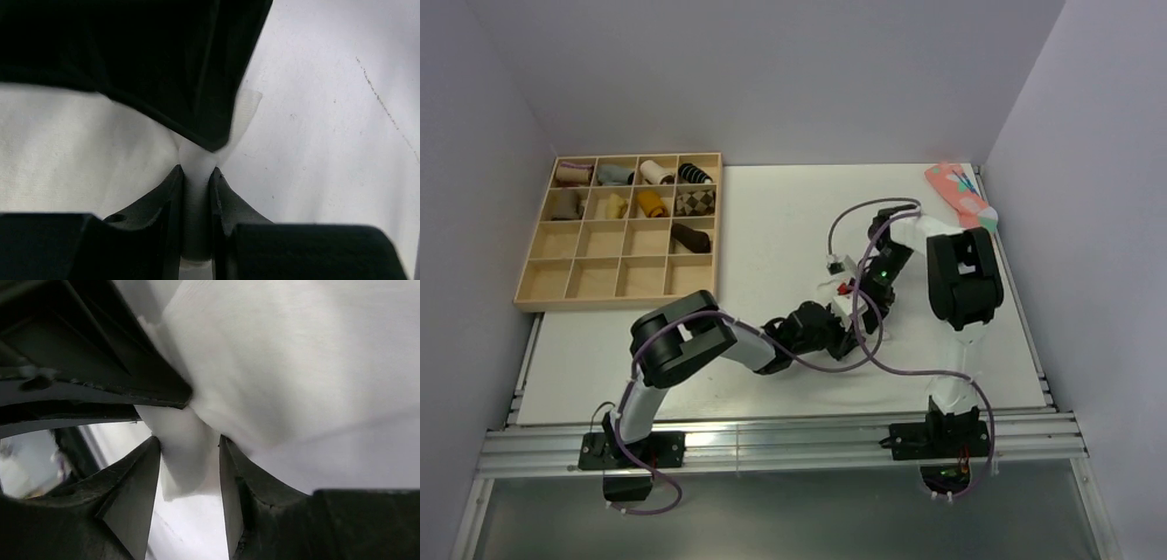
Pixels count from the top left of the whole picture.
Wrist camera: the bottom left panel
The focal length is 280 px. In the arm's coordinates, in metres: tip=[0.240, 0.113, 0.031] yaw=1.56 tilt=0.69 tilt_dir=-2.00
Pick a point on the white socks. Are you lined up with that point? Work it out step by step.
White socks: pixel (292, 344)
Going straight down, the gripper lands at: (205, 428)
Error right in the picture: about 0.038 m
Error up in the picture: about 0.058 m
Picture right, in the arm's axes = (cos(yaw), sin(yaw)) = (cos(1.56), sin(1.56)) = (0.011, 1.000)
Picture up, in the arm's axes = (-sin(yaw), cos(yaw)) = (-1.000, 0.011)
Move = error right * picture right + error up * picture up = 0.038 * (0.011, 1.000) + 0.058 * (-1.000, 0.011) = (-0.058, 0.039) m
Goal = tip + move = (0.240, 0.113) + (-0.058, 0.039) = (0.182, 0.152) m
Distance to move = sqrt((-0.058)^2 + 0.039^2) = 0.070 m
Lined up (within 0.02 m)? 0.070 >= 0.02, so no
